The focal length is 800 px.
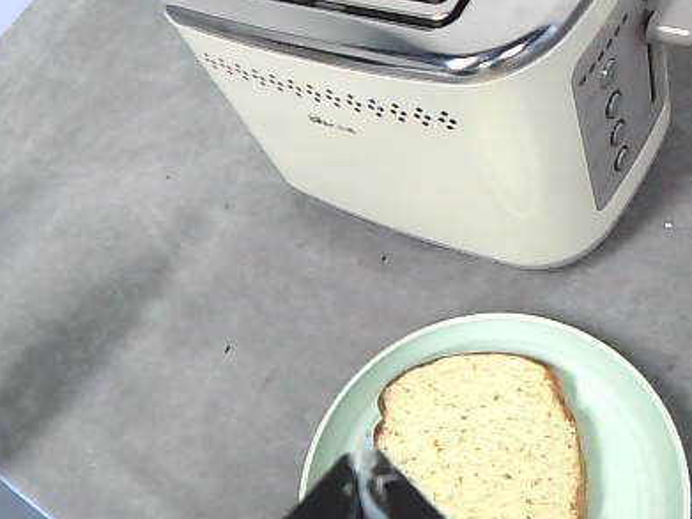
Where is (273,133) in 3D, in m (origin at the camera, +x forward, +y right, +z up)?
(0.499, -0.044, 0.077)

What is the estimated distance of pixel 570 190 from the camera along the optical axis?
16.04 inches

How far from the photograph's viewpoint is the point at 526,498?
389 millimetres

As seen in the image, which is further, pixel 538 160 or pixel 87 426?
pixel 87 426

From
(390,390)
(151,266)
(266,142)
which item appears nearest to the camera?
(390,390)

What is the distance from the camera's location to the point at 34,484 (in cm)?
54.0

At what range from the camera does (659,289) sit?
17.54 inches

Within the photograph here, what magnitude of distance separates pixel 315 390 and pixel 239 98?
183 mm

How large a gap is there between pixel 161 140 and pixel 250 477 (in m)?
0.322

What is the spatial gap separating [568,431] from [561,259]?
0.102 meters

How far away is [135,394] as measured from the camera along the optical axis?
0.550m

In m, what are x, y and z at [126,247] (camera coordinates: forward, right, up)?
(0.632, -0.172, 0.009)

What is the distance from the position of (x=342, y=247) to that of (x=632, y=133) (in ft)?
0.674

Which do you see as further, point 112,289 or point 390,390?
point 112,289

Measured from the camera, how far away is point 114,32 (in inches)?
31.36

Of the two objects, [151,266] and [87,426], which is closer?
[87,426]

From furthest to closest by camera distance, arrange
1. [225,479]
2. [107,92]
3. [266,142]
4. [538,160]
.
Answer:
[107,92], [266,142], [225,479], [538,160]

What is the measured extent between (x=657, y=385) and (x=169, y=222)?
381mm

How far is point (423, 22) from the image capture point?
0.358 meters

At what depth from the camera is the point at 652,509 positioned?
37.8cm

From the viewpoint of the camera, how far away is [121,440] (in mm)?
533

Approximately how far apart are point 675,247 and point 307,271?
23.5cm

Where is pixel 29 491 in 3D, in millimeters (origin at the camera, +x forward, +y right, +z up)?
(539, -215, -158)
